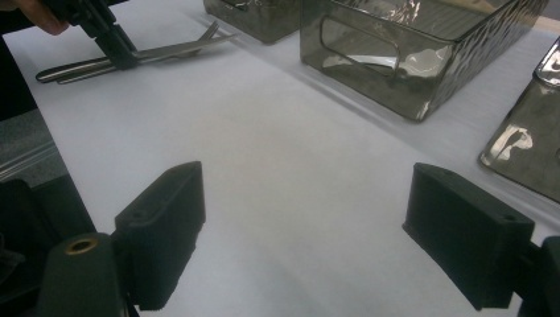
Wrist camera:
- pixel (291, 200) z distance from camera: 20.6 centimetres.
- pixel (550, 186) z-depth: 18.7 centimetres.
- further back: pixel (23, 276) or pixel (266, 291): Pixel (23, 276).
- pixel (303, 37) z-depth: 29.6 centimetres.
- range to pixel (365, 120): 25.6 centimetres.
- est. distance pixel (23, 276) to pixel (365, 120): 31.6 centimetres.
